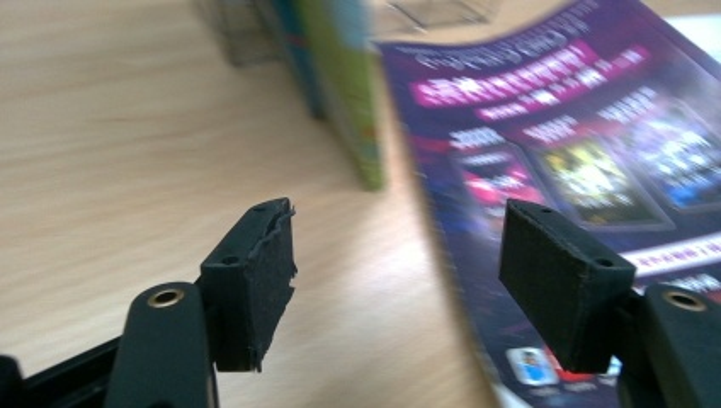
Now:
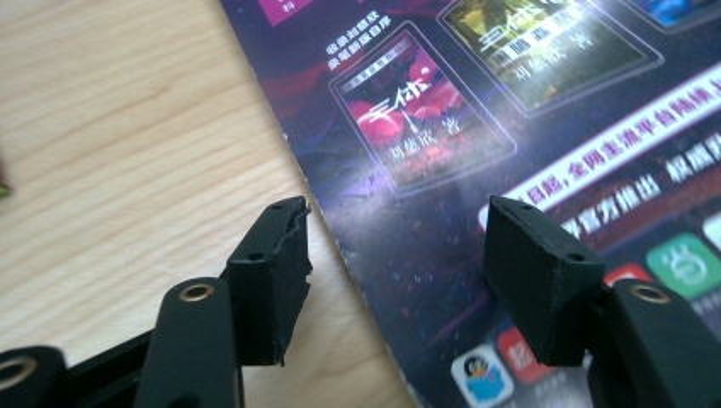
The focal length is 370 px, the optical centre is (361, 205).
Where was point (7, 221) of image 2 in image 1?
[384, 204]
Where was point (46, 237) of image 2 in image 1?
[409, 217]
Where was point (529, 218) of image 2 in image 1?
on the gripper
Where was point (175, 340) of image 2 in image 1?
on the gripper
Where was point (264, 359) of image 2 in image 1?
on the gripper
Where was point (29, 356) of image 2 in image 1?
on the gripper
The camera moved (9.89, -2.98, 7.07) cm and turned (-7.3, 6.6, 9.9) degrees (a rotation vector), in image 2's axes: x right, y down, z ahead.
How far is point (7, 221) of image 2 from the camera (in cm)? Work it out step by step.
Same point in image 1: (384, 204)
Lens distortion: small
With the camera's turn undone = (384, 204) rotated by (7.3, -6.6, -9.9) degrees = (337, 156)
Shift in x = 337 - 7 = 330 px
Pixels from centre = 337 - 361 = -24 px
Depth = (focal length * move right - pixels from centre * move ahead) / shift = (370 * 9.89 - (-24) * 7.07) / 330 = (3659.3 - (-169.68)) / 330 = 3828.98 / 330 = 11.6 cm
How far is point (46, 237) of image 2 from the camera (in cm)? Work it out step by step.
Same point in image 1: (409, 217)
Lens distortion: small
With the camera's turn undone = (409, 217) rotated by (7.3, -6.6, -9.9) degrees = (364, 165)
Shift in x = 364 - 46 = 318 px
Pixels from centre = 364 - 361 = 3 px
Depth = (focal length * move right - pixels from centre * move ahead) / shift = (370 * 9.89 - 3 * 7.07) / 318 = (3659.3 - 21.21) / 318 = 3638.09 / 318 = 11.4 cm
